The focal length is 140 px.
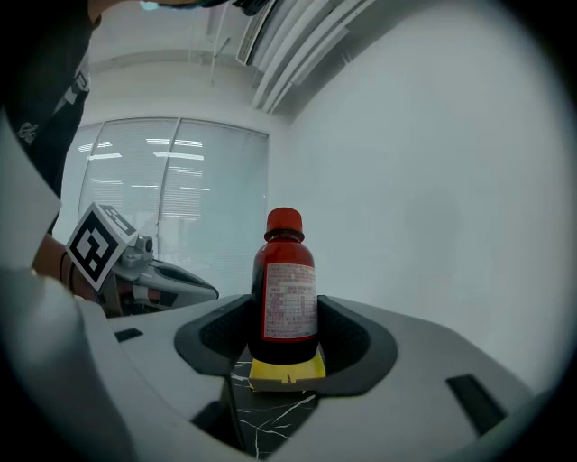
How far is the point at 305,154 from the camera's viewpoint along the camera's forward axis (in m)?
1.366

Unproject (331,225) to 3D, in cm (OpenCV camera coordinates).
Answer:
(32.9, -3.1, 101.9)

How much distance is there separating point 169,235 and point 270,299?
1.498 metres

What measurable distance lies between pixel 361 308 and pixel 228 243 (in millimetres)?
1417

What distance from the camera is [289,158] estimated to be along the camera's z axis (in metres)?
1.641

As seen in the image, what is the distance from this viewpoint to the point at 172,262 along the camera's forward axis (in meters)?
1.067

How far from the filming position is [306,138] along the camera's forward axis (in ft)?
4.422

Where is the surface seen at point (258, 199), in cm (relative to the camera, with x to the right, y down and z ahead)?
(-34.1, -33.0, 149.0)

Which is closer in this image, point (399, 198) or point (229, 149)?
point (399, 198)

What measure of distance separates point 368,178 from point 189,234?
156.0 cm

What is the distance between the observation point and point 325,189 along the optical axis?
1.093 meters

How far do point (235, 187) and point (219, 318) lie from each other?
59.21 inches

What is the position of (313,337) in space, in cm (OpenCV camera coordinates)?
(1.7, 7.6, 8.0)

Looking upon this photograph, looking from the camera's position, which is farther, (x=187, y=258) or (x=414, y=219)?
(x=187, y=258)

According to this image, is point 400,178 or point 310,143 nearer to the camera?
point 400,178

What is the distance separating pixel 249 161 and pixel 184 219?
0.950m

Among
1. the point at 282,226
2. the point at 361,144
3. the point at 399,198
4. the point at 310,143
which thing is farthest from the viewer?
the point at 310,143

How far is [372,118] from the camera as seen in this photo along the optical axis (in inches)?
26.89

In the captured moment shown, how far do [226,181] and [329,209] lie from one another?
1083 mm

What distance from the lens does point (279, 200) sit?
1.590 meters

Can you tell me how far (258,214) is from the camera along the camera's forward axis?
4.868ft

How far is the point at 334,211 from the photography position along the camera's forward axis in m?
0.999

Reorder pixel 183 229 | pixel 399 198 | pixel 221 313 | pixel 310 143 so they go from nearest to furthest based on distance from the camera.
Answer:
pixel 221 313 → pixel 399 198 → pixel 183 229 → pixel 310 143
